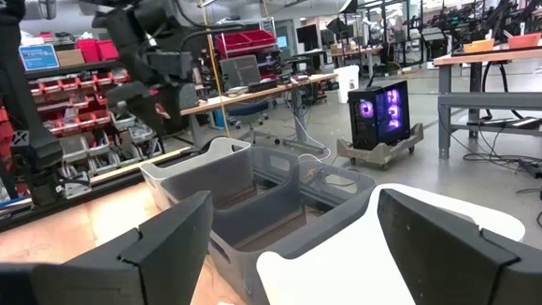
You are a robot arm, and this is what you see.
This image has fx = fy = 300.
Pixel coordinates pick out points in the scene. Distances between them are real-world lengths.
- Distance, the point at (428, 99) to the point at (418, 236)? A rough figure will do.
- 4.0 meters
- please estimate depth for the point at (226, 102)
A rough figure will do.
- 2.1 meters
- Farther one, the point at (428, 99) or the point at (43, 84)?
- the point at (428, 99)
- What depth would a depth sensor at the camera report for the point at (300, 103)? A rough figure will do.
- 2.8 meters
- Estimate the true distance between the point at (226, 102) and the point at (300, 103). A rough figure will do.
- 0.9 meters
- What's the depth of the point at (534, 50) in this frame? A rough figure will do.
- 1.4 meters
